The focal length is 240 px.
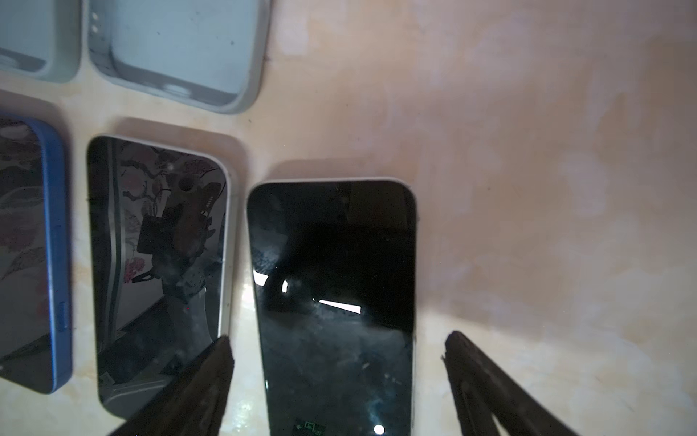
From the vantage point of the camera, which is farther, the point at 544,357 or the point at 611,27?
the point at 544,357

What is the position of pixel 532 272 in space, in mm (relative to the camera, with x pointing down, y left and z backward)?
(26, -81, -102)

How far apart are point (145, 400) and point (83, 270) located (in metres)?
0.074

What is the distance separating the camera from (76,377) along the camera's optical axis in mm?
146

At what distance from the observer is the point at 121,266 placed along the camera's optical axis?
0.118 metres

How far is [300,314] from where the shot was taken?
10.9 centimetres

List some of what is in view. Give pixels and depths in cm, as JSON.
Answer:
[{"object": "bare black phone", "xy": [331, 264], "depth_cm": 10.3}]

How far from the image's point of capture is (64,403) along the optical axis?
151 millimetres

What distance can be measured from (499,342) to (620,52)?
113 mm

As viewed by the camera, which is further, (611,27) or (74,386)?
(74,386)

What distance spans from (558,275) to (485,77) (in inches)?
3.19

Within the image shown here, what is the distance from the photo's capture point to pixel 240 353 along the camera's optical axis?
0.128m

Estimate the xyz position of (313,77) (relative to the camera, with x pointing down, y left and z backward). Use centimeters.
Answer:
(-5.0, 1.0, -10.0)

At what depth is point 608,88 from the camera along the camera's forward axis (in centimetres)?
8.8

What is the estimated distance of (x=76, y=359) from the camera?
14.3 cm

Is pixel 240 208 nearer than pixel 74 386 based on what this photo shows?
Yes

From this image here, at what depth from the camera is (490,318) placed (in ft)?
0.352

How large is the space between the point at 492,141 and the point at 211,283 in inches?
5.23
